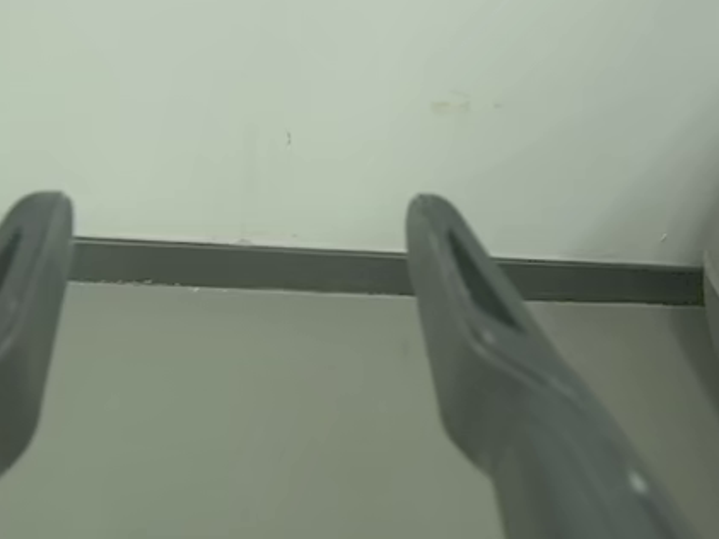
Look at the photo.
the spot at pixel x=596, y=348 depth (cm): 81
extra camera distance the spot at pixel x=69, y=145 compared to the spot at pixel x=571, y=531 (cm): 57
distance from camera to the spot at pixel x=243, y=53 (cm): 63
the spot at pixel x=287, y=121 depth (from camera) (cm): 67
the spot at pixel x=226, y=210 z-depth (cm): 73
